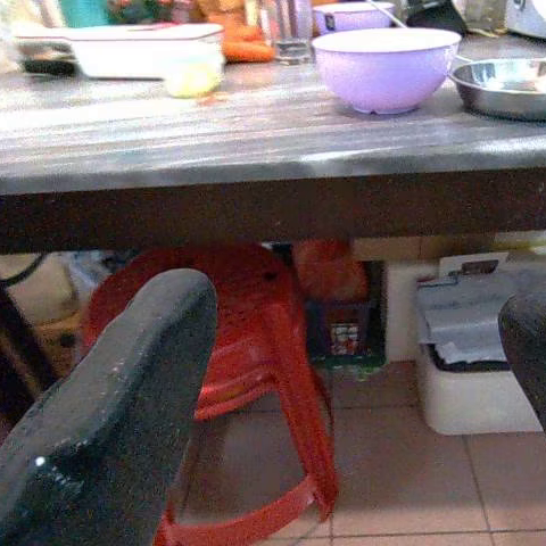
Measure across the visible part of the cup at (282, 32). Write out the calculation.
Physical span ≈ 6.7 cm
Endpoints: (265, 32), (311, 32)
Apparent span = 311 - 265 = 46 px
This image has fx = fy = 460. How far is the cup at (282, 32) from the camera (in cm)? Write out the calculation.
Distance from the camera = focal length · physical span / apparent span = 460 · 6.7 / 46 = 67.0 cm
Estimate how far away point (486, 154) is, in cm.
36.4
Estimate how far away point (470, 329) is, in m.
0.843
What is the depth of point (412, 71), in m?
0.391
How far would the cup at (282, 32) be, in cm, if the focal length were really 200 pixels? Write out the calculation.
Distance from the camera = focal length · physical span / apparent span = 200 · 6.7 / 46 = 29.1 cm
